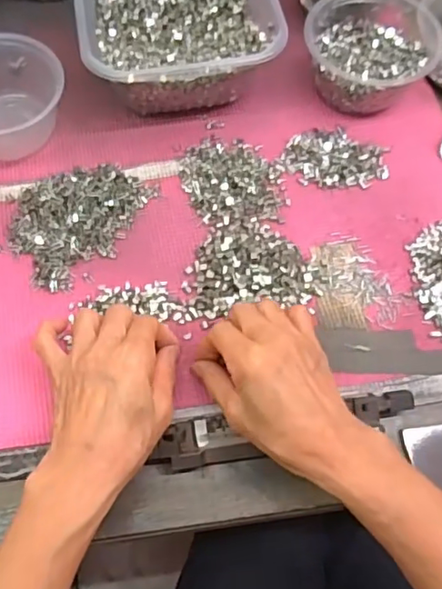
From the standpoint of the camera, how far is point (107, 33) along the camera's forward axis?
502mm

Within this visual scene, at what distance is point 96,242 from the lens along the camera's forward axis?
45.4 centimetres

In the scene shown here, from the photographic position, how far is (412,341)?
0.435 metres

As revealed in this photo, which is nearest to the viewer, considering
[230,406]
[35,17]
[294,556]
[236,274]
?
[230,406]

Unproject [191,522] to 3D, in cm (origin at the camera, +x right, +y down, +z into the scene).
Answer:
(-2.1, 15.6, 38.1)

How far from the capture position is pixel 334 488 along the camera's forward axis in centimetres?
33.4

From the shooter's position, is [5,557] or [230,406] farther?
[230,406]

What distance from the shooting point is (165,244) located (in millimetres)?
462

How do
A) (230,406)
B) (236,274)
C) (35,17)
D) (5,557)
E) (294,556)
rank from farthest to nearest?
(35,17)
(294,556)
(236,274)
(230,406)
(5,557)

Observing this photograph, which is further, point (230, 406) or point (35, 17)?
point (35, 17)

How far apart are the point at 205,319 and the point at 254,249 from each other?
69mm

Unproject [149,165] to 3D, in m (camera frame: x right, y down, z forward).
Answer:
(-0.064, -0.115, 0.492)

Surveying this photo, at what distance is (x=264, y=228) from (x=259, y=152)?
0.082 m

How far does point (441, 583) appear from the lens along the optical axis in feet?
1.050

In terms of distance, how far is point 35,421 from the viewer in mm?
395

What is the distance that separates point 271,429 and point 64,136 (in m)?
0.329

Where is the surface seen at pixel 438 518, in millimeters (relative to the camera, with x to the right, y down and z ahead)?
(124, 128, 326)

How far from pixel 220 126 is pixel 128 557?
2.667 feet

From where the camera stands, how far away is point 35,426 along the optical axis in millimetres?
394

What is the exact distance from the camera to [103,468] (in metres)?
0.323

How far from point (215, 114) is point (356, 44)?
0.143 metres

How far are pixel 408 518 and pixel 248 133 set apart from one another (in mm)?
346

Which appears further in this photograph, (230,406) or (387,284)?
(387,284)
